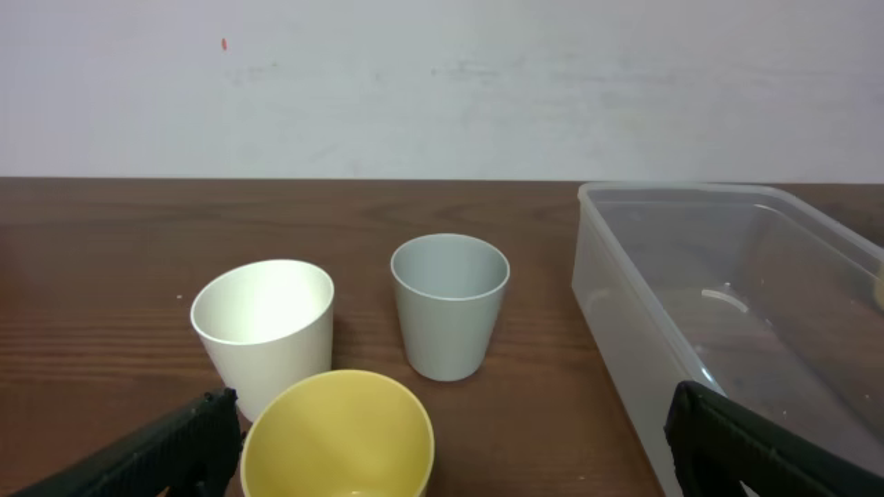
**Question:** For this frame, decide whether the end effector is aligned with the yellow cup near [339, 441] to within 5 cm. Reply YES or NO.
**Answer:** NO

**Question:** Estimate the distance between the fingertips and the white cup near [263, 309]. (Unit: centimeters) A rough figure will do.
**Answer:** 23 cm

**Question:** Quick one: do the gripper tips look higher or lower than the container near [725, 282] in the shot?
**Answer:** lower

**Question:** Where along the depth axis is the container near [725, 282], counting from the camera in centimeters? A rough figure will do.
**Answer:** 42 cm

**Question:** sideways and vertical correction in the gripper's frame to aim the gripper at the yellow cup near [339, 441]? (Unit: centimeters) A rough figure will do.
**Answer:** left 5 cm / down 11 cm

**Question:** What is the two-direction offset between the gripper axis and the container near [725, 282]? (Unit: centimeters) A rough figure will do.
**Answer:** right 26 cm / down 14 cm

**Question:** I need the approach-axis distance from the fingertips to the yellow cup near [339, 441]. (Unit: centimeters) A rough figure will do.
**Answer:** 9 cm

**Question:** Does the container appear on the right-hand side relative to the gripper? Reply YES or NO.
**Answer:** YES

